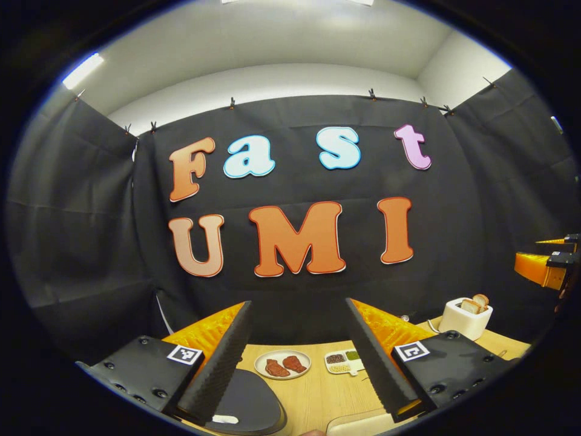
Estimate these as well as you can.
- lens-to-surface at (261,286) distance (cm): 73.3
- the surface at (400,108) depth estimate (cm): 73.5
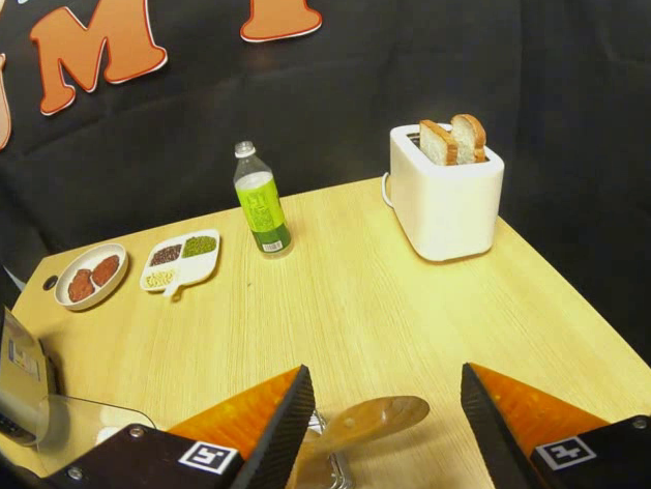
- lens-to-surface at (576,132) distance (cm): 52.5
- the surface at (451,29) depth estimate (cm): 53.7
